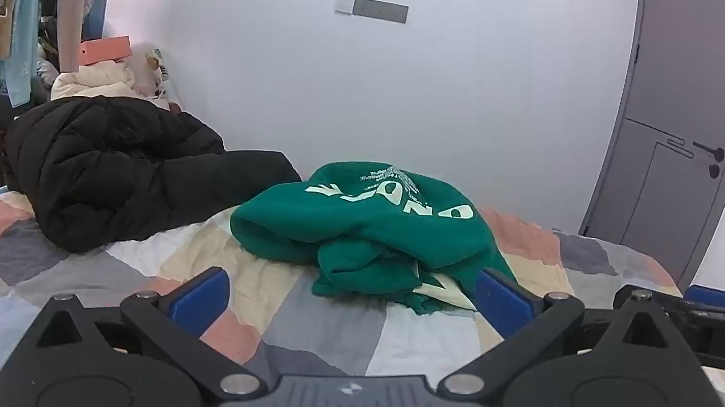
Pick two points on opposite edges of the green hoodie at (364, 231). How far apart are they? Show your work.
Physical size ≈ 47.2 cm
Opposite edges: (237, 208), (502, 256)
Size in pixels = √((502 - 237)² + (256 - 208)²) = 269 px
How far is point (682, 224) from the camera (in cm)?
113.7
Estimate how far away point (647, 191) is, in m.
1.418
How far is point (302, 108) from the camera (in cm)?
190.5
